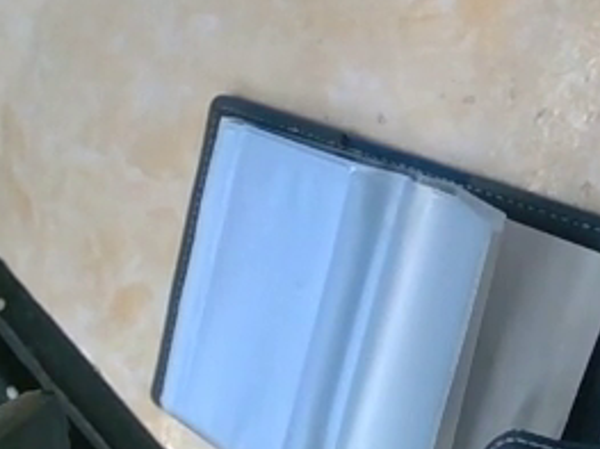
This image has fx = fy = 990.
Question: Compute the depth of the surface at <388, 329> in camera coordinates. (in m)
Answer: 0.251

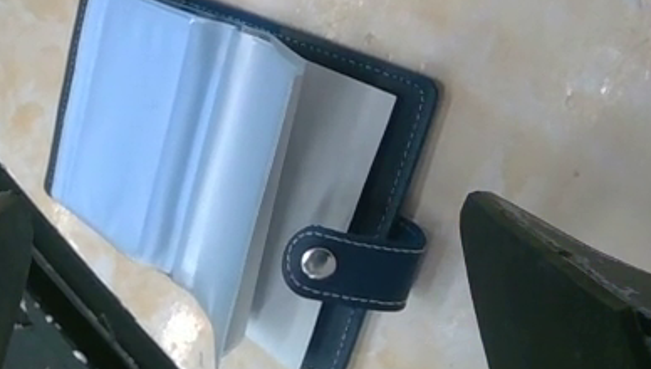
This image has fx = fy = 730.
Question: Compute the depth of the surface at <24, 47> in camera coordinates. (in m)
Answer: 0.313

